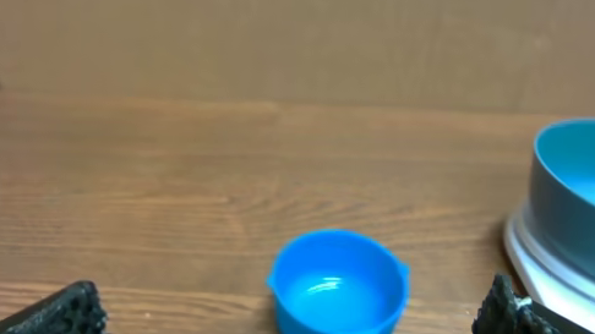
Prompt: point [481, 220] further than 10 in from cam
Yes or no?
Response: Yes.

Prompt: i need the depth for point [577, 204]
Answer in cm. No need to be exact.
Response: I'd say 25 cm.

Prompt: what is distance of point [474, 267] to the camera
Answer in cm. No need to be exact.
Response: 33 cm or so.

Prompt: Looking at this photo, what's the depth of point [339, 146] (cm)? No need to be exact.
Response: Looks like 50 cm.

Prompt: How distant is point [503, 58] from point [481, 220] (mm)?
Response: ~308 mm

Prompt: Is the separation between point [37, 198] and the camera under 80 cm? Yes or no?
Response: Yes.

